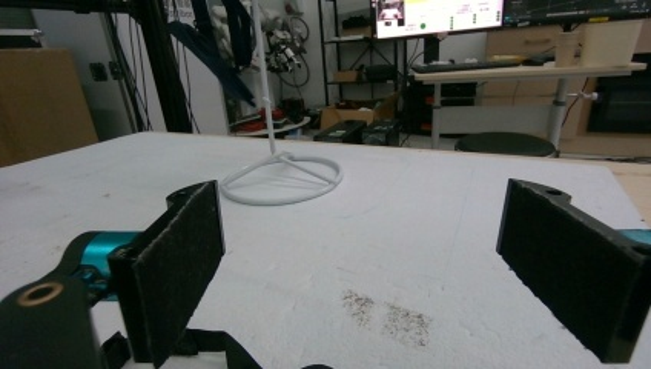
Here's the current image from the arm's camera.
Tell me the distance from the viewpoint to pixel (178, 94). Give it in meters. 1.378 meters
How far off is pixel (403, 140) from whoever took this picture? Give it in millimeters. 2680 millimeters
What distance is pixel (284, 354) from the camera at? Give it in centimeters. 16.1 centimeters
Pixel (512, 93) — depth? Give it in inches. 81.9 inches
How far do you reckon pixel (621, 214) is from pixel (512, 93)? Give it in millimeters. 2137 millimeters
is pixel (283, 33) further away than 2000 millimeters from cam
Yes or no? yes
